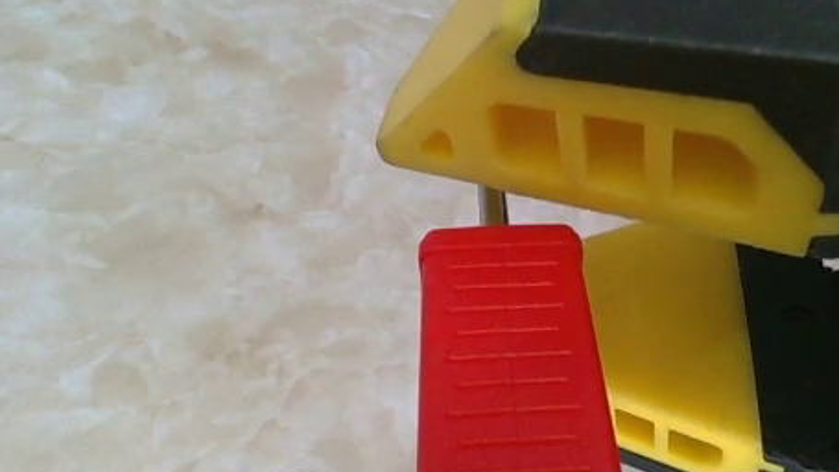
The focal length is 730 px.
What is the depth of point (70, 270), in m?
0.341
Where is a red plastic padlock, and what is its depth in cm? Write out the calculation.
Pixel: (504, 406)
Opposite edges: (417, 460), (618, 460)
Apparent size = 618 - 417 = 201 px
Actual size ≈ 2.0 cm
Depth = focal length · actual size / apparent size = 730 · 2.0 / 201 = 7.3 cm
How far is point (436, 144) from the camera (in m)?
0.095
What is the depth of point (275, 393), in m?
0.338
